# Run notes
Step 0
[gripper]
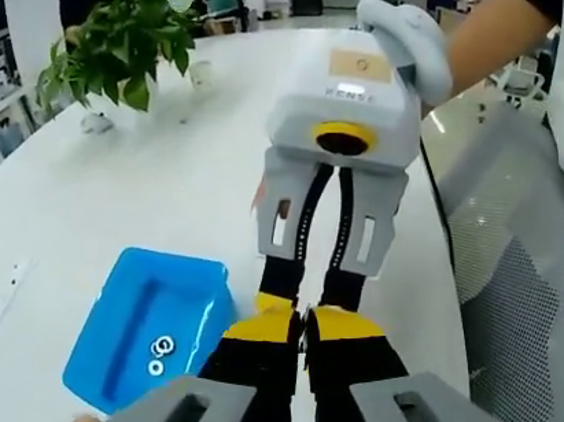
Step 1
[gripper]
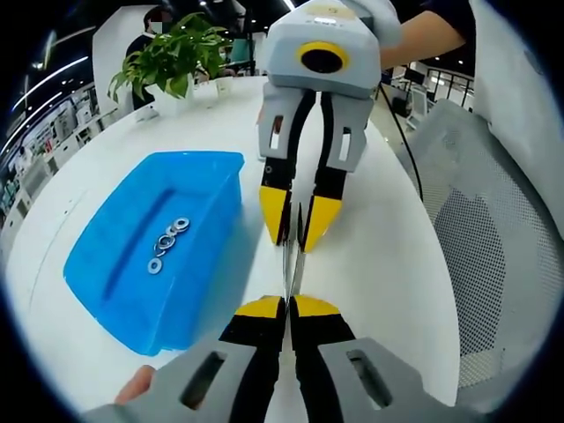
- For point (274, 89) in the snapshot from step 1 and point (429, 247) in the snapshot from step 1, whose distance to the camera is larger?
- Point (429, 247) in the snapshot from step 1.
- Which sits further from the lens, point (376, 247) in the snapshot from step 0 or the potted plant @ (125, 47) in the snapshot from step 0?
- The potted plant @ (125, 47) in the snapshot from step 0.
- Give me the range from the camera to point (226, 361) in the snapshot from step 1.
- 4.4 centimeters.
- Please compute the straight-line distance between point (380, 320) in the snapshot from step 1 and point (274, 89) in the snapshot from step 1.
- 19.4 centimeters.
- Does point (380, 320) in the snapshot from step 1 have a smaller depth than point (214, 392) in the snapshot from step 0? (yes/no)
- No.
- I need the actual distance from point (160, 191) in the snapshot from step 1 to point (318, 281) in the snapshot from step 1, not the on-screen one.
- 19.9 centimeters.
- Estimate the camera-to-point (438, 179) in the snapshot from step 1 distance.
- 23.5 centimeters.
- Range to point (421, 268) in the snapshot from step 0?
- 28.8 centimeters.
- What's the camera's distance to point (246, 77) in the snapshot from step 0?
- 81.0 centimeters.
